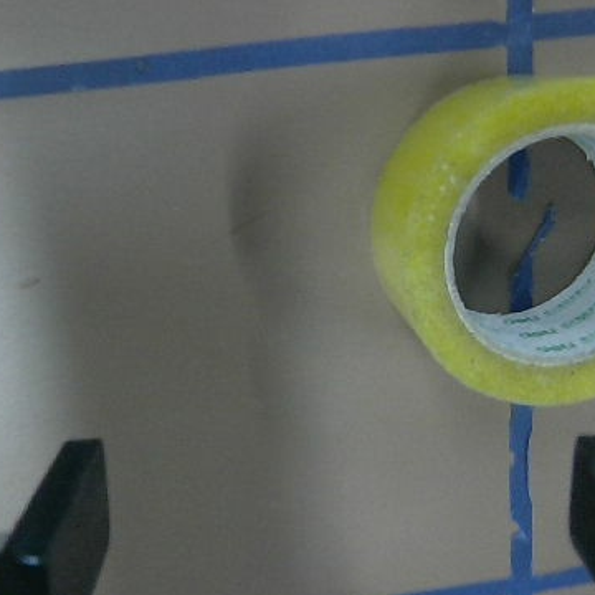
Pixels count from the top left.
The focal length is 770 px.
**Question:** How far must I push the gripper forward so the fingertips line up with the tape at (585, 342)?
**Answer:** Roughly 116 mm

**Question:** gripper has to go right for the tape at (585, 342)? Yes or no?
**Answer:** Yes

